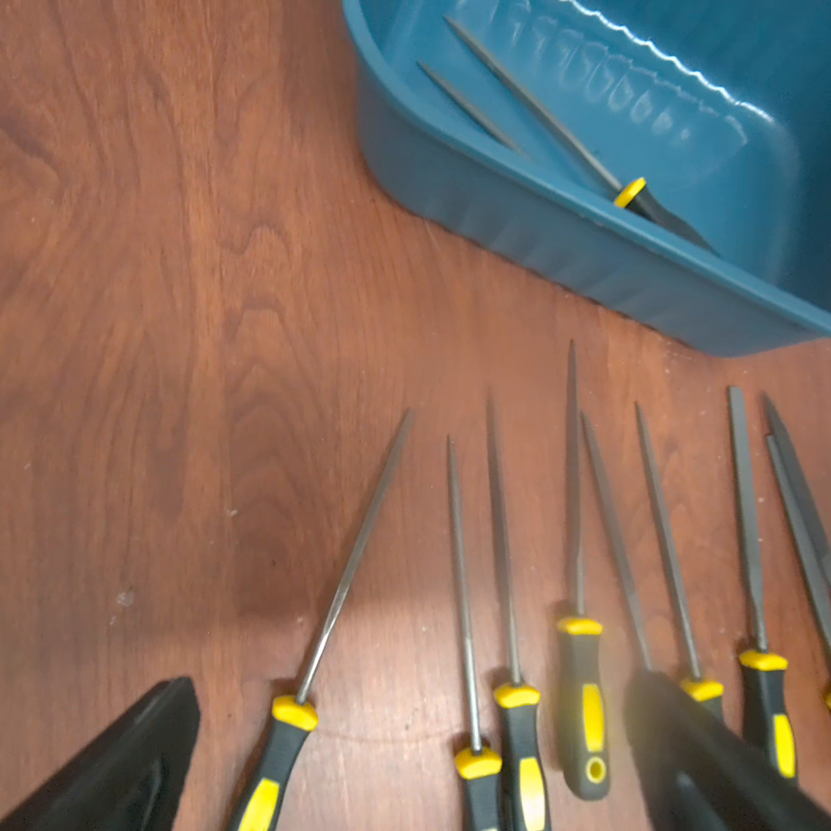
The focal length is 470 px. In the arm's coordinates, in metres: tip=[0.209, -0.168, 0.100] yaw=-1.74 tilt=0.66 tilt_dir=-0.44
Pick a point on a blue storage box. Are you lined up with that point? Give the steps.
Blue storage box: pixel (782, 111)
Spot straight below the gripper: (370, 599)
Offset right in the image ~ 0.207 m
Offset up in the image ~ 0.221 m
Image right, in the arm's axes = (cos(yaw), sin(yaw)) = (cos(-1.74), sin(-1.74)) = (-0.168, -0.986)
Image up, in the arm's axes = (-sin(yaw), cos(yaw)) = (0.986, -0.168)
Move = offset right * image right + offset up * image up = 0.207 * (-0.168, -0.986) + 0.221 * (0.986, -0.168) = (0.183, -0.241) m
Goal = tip + move = (0.209, -0.168) + (0.183, -0.241) = (0.392, -0.409) m
Length of the move = sqrt(0.183**2 + (-0.241)**2) = 0.303 m
Lined up (within 0.02 m)? 0.303 >= 0.02, so no
